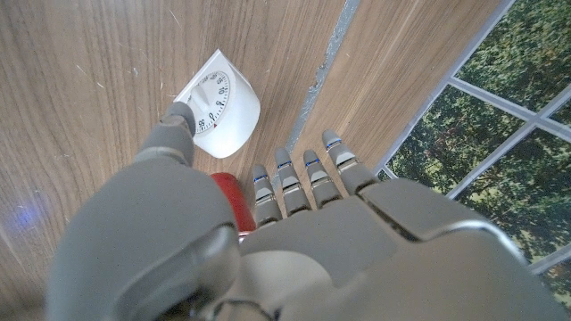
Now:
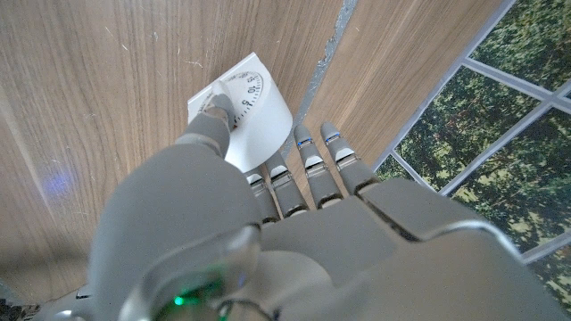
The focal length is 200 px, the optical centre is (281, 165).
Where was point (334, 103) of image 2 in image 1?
[326, 126]
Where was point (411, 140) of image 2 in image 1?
[402, 156]
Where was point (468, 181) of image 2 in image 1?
[460, 198]
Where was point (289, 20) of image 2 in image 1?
[279, 49]
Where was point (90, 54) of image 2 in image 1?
[60, 94]
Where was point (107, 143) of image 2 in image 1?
[83, 183]
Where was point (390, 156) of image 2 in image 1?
[382, 171]
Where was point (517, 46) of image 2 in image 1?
[499, 68]
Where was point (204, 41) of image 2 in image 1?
[189, 74]
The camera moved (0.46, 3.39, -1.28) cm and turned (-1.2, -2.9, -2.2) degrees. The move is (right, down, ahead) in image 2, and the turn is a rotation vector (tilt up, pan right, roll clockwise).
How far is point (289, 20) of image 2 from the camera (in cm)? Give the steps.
In image 1: (279, 49)
Lens distortion: small, but non-square pixels can throw off triangulation
Depth by eye ≈ 24.8 cm
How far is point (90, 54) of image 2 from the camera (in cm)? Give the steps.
In image 1: (60, 94)
Lens distortion: small, but non-square pixels can throw off triangulation
Depth by eye ≈ 21.2 cm
